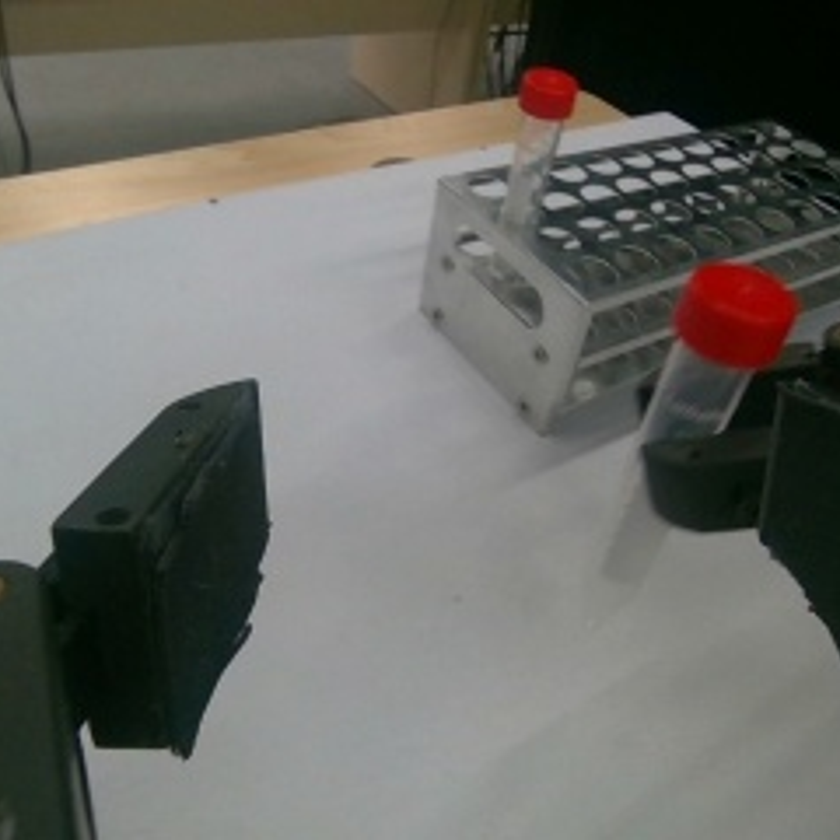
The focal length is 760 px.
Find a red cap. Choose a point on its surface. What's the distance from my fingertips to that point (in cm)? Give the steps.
Where the fingertips would meet: at (504, 433), depth ≈ 11.2 cm
Red cap: at (740, 306), depth ≈ 13.6 cm
Ahead = object depth - fingertip depth = 13.6 - 11.2 = 2.4 cm
Right of the fingertips ≈ 4.5 cm
Down from the fingertips ≈ -2.2 cm
Total distance = sqrt(ahead^2 + right^2 + down^2) = sqrt(2.4^2 + 4.5^2 + (-2.2)^2) = 5.6 cm
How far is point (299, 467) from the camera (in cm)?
30.6
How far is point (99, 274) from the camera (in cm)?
37.4
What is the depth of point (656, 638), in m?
0.27
